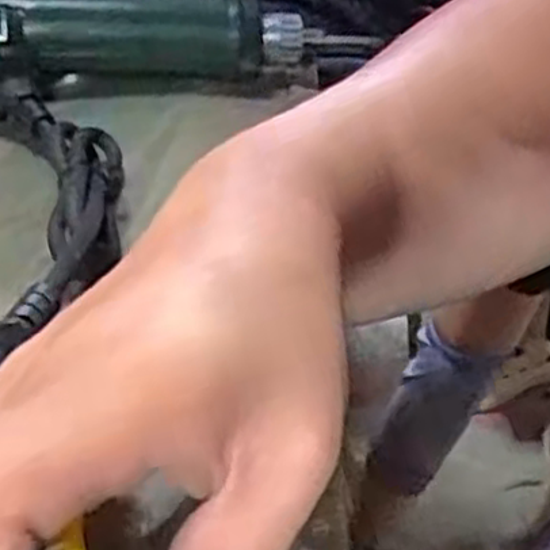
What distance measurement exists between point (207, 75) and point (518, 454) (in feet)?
3.943

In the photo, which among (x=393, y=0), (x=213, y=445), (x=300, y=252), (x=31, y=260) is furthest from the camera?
(x=393, y=0)

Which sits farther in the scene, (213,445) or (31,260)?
(31,260)

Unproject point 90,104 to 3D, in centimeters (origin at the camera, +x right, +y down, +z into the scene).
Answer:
(-9.8, -9.0, 51.3)

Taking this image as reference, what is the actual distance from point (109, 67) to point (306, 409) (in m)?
0.374

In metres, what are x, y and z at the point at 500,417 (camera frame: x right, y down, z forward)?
(0.371, 0.236, 1.594)

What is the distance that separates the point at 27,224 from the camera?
0.397m

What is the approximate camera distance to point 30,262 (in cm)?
37.6

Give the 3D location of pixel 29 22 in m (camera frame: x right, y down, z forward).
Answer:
(-0.132, -0.135, 0.523)

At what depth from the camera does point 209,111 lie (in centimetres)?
52.3

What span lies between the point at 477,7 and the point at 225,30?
0.649 ft

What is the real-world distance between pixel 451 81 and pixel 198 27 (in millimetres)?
249

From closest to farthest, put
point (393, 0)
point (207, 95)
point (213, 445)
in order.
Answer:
point (213, 445) < point (207, 95) < point (393, 0)

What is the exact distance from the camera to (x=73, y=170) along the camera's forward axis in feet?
1.298

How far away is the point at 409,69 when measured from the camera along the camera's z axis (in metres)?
0.317

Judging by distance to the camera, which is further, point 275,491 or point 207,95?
point 207,95

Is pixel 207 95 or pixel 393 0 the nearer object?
pixel 207 95

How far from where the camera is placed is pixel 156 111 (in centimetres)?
51.8

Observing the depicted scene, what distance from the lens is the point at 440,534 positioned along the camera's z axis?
1430mm

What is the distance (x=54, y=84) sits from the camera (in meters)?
0.537

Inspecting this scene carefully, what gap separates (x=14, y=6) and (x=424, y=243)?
325mm

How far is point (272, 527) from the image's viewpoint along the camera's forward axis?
0.637ft

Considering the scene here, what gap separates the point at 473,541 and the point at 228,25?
1103mm
